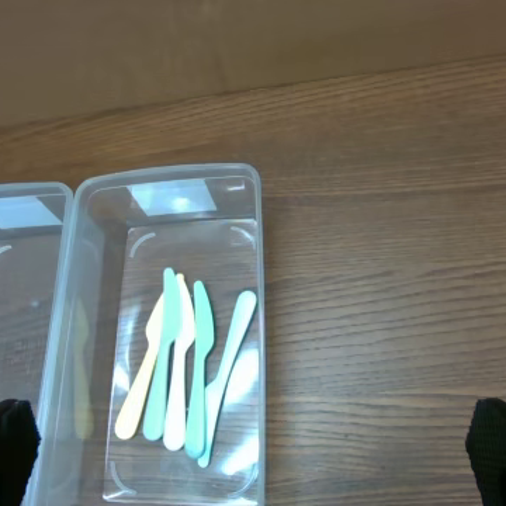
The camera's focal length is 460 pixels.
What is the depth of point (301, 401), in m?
0.44
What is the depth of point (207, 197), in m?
0.48
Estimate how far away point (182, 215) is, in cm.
51.6
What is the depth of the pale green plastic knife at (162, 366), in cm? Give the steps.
True size ≈ 16.3 cm
Endpoints: (152, 440), (175, 280)
Apparent size = √((175 − 152)² + (440 − 280)²) = 162 px
Distance = focal length × true size ÷ apparent size = 460 × 16.3 ÷ 162 = 46.3 cm
